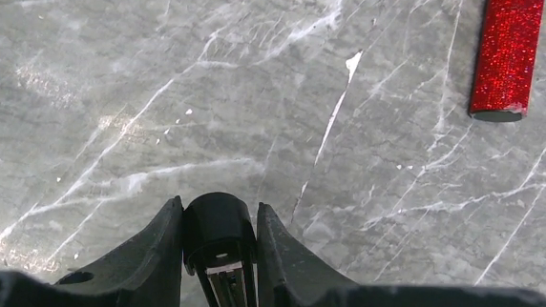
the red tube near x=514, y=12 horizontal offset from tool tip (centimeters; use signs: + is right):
+22.5
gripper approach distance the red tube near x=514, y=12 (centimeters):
20.9
